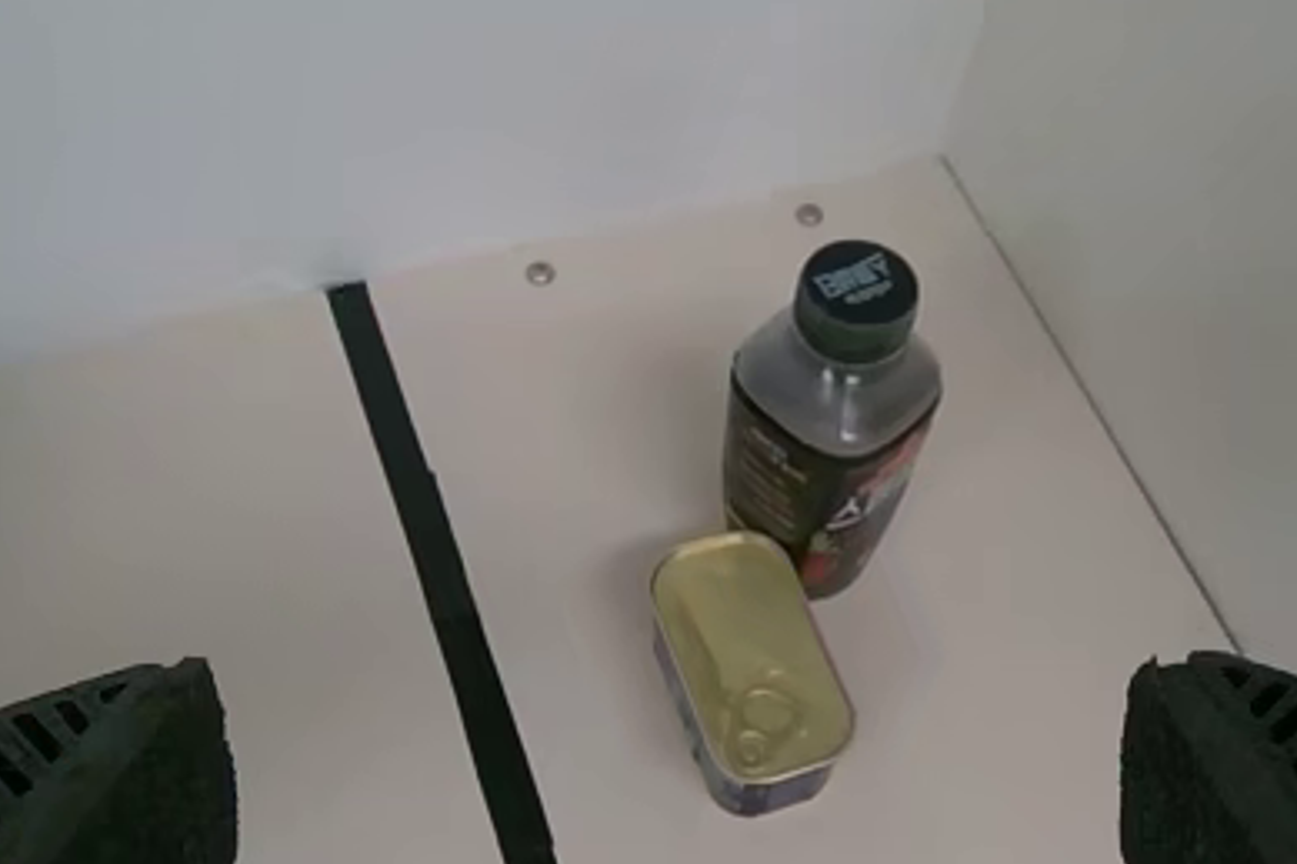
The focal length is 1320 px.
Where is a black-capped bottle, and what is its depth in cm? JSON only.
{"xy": [831, 408], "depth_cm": 44.8}
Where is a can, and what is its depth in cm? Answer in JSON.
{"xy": [751, 678], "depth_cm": 48.7}
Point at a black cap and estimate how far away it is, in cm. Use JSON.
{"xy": [855, 308], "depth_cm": 42.3}
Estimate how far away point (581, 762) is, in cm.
51.4
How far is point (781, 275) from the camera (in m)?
0.65
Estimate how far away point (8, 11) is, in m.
0.45
